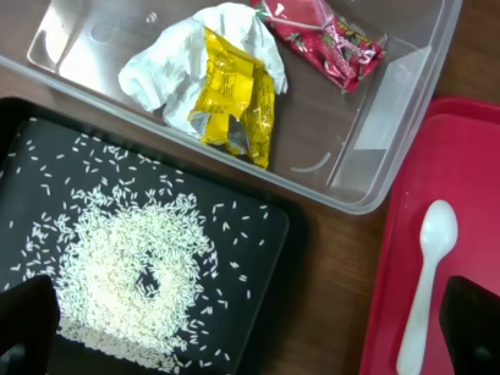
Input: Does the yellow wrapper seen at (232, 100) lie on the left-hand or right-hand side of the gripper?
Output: left
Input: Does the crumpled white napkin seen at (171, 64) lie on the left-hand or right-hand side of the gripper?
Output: left
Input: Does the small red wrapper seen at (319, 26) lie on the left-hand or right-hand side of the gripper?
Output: right
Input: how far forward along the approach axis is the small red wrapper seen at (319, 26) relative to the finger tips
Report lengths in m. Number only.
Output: 0.27
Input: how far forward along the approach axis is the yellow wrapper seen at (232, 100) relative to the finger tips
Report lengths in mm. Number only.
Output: 225
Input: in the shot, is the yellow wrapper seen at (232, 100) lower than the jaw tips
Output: no
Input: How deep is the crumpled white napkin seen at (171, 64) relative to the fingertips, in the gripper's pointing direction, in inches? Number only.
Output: 10
